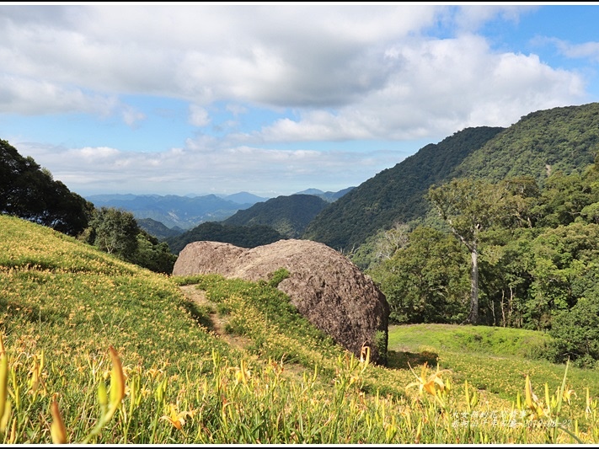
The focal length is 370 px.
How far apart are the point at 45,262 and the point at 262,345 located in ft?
22.9

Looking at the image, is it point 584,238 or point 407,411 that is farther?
point 584,238

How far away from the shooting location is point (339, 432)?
2102mm

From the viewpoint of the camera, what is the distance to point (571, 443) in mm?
1707

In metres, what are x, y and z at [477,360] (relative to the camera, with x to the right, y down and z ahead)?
(9.01, 6.88, 18.60)

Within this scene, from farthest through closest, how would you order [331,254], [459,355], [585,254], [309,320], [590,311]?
[585,254], [590,311], [459,355], [331,254], [309,320]

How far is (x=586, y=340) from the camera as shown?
25.3m

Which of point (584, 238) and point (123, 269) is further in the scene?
point (584, 238)

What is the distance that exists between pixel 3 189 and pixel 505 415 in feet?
109

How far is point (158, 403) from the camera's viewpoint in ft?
5.52

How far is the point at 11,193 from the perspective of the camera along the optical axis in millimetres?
27150

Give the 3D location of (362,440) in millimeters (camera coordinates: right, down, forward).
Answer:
(362, 1238, 2111)

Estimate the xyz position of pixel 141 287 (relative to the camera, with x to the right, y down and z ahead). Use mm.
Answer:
(-4509, 1806, 10671)

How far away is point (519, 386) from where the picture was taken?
1367cm

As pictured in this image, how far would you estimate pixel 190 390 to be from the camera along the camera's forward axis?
290cm

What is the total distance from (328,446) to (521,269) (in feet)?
140

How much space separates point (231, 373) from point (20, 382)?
1.47 metres

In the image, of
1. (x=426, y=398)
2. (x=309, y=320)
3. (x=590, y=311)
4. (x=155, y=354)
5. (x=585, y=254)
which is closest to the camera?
(x=426, y=398)

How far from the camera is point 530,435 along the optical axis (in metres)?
2.05

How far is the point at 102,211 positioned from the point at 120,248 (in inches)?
157

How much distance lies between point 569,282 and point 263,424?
4008 centimetres

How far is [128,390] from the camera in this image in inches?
76.4

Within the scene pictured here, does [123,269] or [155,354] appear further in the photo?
[123,269]
